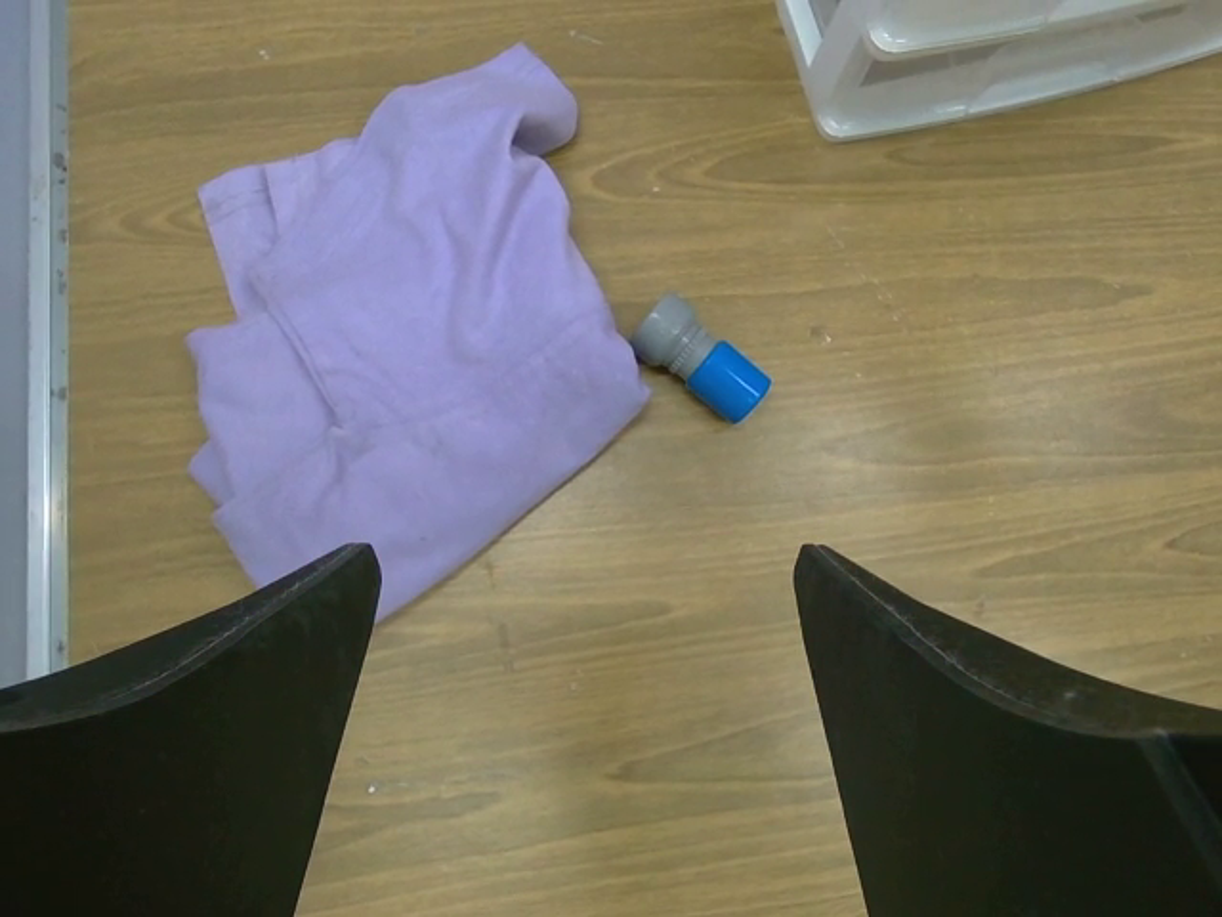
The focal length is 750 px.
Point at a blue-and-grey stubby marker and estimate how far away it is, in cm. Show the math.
Pixel: (673, 339)
Edges: (647, 317), (752, 410)
Size in the image = √((752 − 647)² + (410 − 317)²) = 140 px
Actual size ≈ 6.3 cm
Depth = focal length × actual size ÷ size in the image = 750 × 6.3 ÷ 140 = 33.8 cm
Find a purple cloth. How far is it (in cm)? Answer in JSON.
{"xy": [422, 363], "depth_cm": 32.6}
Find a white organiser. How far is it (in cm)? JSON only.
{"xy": [863, 94], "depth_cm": 35.4}
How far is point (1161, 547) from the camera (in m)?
0.36
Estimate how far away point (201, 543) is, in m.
0.34
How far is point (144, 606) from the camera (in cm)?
33.9
